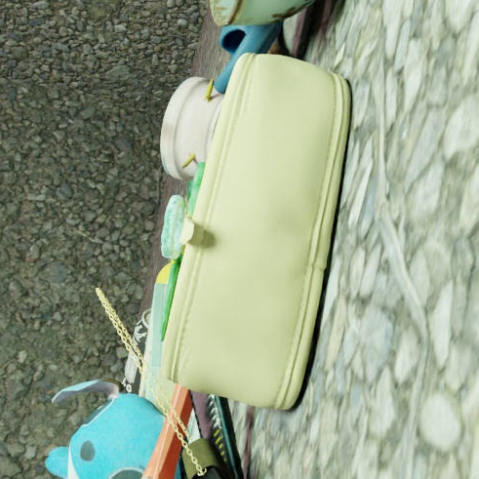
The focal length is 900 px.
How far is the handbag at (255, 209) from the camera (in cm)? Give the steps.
Edge pixels: (286, 56), (226, 398)
Actual span parallel to the image plane ≈ 23.3 cm
Apparent span = √((286 − 226)² + (398 − 56)²) = 347 px
Depth = focal length × actual span ÷ apparent span = 900 × 23.3 ÷ 347 = 60.4 cm
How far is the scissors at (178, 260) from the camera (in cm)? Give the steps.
Edge pixels: (201, 162), (160, 334)
Actual span parallel to the image plane ≈ 11.8 cm
Apparent span = √((201 − 160)² + (334 − 162)²) = 177 px
Depth = focal length × actual span ÷ apparent span = 900 × 11.8 ÷ 177 = 60.0 cm
